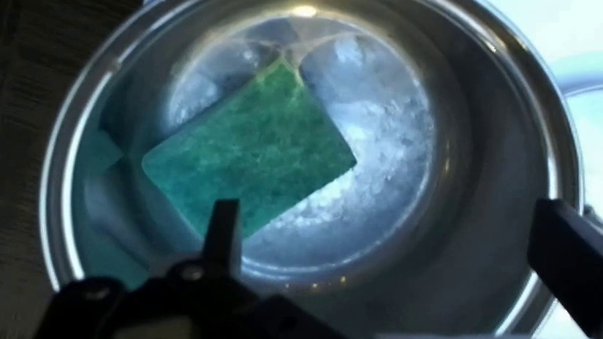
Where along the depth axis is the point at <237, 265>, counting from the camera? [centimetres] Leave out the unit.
14.2
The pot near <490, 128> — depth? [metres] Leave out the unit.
0.226
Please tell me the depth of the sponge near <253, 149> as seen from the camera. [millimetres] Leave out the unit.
249
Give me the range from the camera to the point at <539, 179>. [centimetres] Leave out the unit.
19.6
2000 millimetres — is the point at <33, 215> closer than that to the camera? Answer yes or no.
yes
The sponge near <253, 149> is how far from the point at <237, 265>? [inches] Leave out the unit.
4.4
